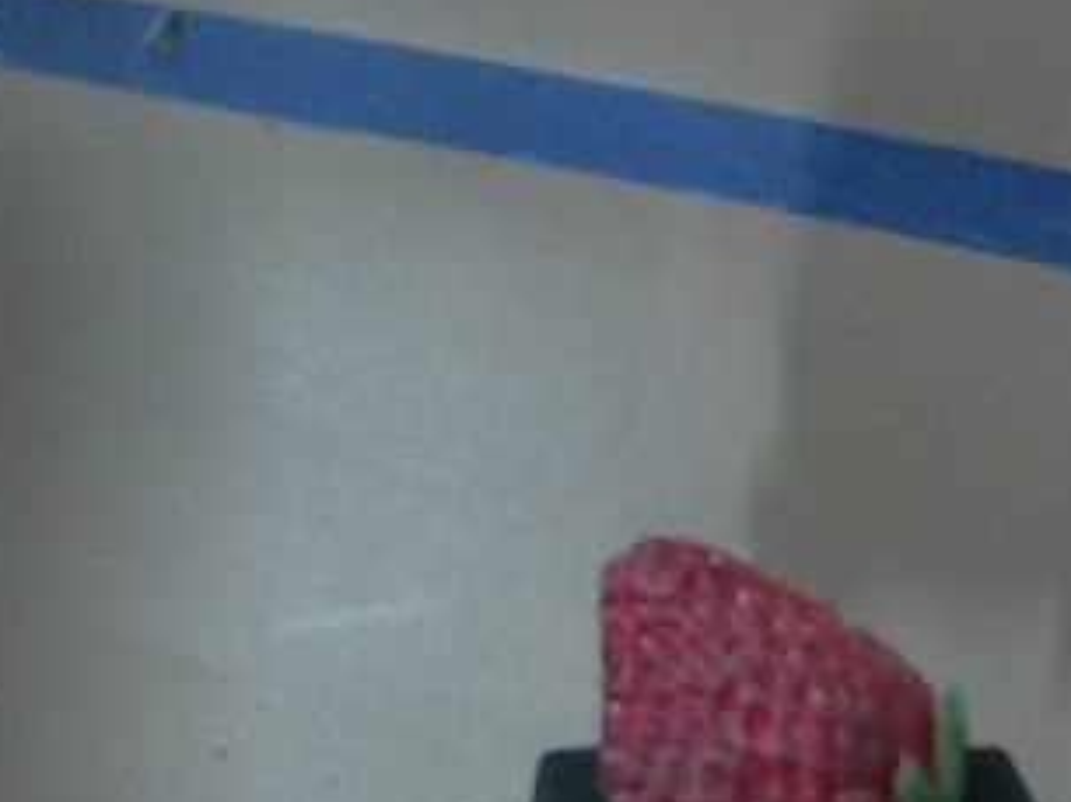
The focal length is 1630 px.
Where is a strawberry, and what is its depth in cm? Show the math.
Pixel: (782, 768)
Edge pixels: (603, 769), (960, 776)
Apparent size = √((960 − 603)² + (776 − 769)²) = 357 px
Real size ≈ 3.0 cm
Depth = focal length × real size ÷ apparent size = 1630 × 3.0 ÷ 357 = 13.7 cm
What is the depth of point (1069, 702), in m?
0.17
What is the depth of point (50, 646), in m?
0.19
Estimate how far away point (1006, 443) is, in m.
0.17
